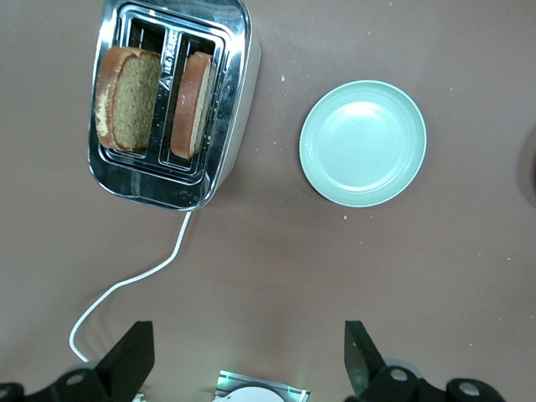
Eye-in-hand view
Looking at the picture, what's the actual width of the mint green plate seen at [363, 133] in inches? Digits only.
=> 7.8
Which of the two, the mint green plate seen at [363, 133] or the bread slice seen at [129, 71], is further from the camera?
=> mint green plate
